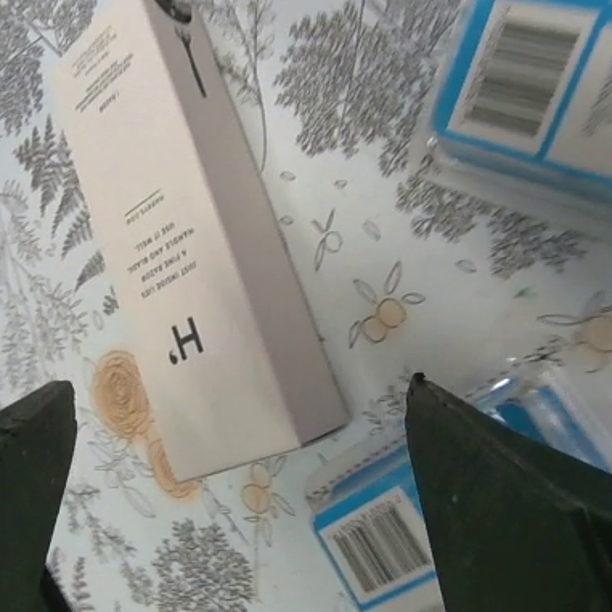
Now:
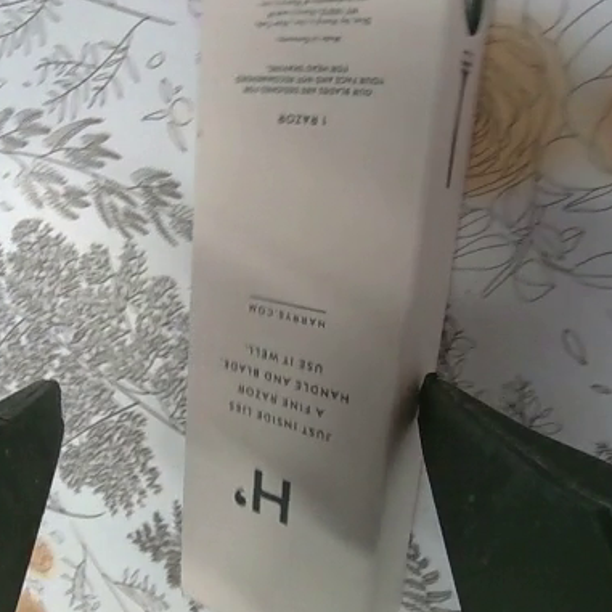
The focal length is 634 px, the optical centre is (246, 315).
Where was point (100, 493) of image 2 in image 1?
[3, 119]
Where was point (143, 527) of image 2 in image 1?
[24, 142]
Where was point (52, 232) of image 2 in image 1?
out of view
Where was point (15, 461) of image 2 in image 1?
on the gripper
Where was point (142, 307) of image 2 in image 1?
out of view
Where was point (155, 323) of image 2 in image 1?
out of view
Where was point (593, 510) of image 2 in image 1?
on the gripper
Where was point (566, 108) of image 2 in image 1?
out of view
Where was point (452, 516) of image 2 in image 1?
on the gripper
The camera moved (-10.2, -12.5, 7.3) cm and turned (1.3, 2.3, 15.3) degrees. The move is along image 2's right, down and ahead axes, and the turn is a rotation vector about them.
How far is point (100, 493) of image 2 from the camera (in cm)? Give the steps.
In image 1: (3, 119)
Lens distortion: small
Corrected for the turn = (3, 119) rotated by (-1.3, -2.3, -15.3) degrees = (-67, 206)
Shift in y = 206 - 493 = -287 px
Pixels from centre = 206 - 315 = -109 px
Depth = (focal length * move down - pixels from centre * move ahead) / shift = (634 * (-12.5) - (-109) * 7.3) / (-287) = (-7925 - (-795.7)) / (-287) = -7129.3 / (-287) = 24.8 cm
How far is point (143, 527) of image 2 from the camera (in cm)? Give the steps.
In image 1: (24, 142)
Lens distortion: small
Corrected for the turn = (24, 142) rotated by (-1.3, -2.3, -15.3) degrees = (-40, 223)
Shift in y = 223 - 527 = -304 px
Pixels from centre = 223 - 315 = -92 px
Depth = (focal length * move down - pixels from centre * move ahead) / shift = (634 * (-12.5) - (-92) * 7.3) / (-304) = (-7925 - (-671.6)) / (-304) = -7253.4 / (-304) = 23.9 cm
